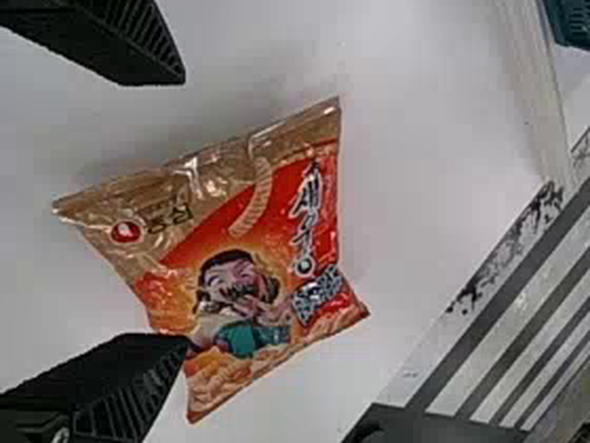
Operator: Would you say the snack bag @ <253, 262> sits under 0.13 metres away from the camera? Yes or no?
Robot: no
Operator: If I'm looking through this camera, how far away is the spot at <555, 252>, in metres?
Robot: About 2.816 metres from the camera.
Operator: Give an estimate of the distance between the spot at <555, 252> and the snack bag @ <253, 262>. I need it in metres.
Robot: Around 3.064 metres, point to point.
